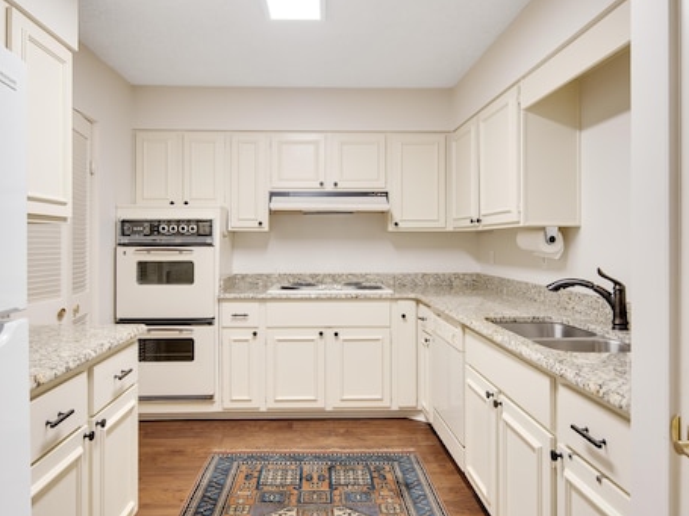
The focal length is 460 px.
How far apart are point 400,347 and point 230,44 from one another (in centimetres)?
229

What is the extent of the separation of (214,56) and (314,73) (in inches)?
27.5

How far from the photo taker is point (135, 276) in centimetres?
312

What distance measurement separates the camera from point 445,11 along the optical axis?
7.90ft

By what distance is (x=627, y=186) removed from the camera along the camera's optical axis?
2.11m

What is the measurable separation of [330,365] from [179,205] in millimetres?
1684

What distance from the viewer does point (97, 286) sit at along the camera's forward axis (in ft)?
9.52

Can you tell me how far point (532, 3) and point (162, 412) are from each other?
337 centimetres

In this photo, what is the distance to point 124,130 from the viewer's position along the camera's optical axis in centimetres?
335

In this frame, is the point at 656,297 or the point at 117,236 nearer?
the point at 656,297

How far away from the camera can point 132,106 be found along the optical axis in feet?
11.4

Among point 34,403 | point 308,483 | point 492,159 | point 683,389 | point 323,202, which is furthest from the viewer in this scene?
point 323,202

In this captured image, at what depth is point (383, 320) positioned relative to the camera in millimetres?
3286

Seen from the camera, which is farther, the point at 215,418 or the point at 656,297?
the point at 215,418

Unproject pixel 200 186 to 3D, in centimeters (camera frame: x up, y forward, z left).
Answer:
(55, 353, 112)

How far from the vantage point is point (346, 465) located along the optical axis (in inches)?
102

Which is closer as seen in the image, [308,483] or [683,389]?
[683,389]

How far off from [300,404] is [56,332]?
182cm

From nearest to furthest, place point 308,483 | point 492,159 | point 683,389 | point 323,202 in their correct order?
point 683,389 < point 308,483 < point 492,159 < point 323,202

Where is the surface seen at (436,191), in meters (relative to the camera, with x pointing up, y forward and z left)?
(0.53, 3.63, -0.73)

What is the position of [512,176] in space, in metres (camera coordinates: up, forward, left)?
(0.45, 2.53, -0.92)

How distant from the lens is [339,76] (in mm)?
3317

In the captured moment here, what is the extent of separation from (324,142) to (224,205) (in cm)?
92
